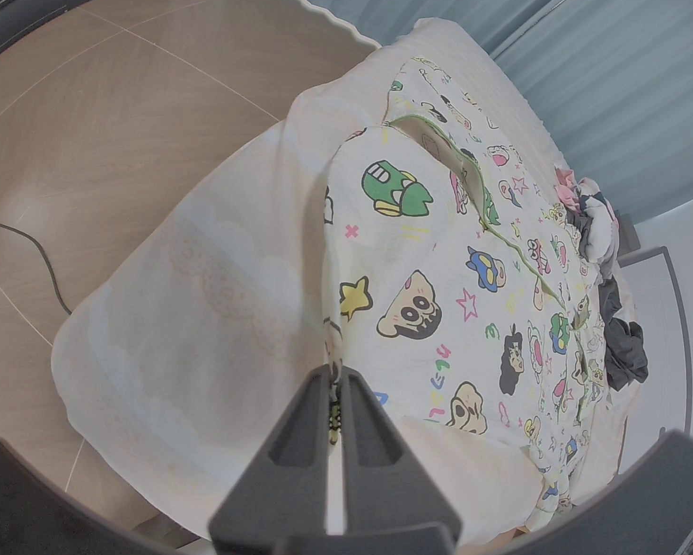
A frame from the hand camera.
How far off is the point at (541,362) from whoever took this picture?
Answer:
About 21.6 centimetres
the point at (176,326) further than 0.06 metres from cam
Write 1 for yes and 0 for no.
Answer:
1
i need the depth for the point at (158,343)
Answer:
About 8.5 centimetres
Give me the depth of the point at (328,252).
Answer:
About 11.1 centimetres
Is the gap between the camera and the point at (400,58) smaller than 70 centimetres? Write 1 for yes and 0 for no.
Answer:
1
